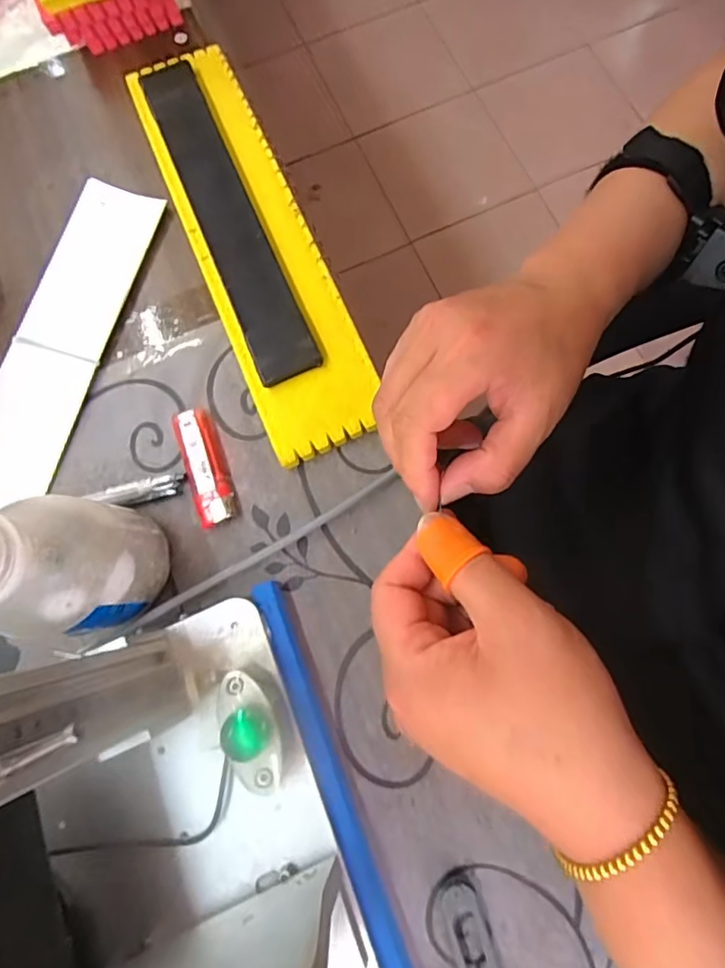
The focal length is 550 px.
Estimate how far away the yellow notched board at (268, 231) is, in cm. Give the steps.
Endpoints: (180, 56), (342, 445)
Real size: about 30.7 cm
Size in pixels = sqrt((342 - 180)^2 + (445 - 56)^2) = 421 px
Distance = focal length * real size / size in pixels = 550 * 30.7 / 421 = 40.1 cm
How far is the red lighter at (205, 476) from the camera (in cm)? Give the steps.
Endpoints: (189, 409), (222, 523)
Real size: about 7.8 cm
Size in pixels = sqrt((222 - 189)^2 + (523 - 409)^2) = 119 px
Distance = focal length * real size / size in pixels = 550 * 7.8 / 119 = 36.1 cm
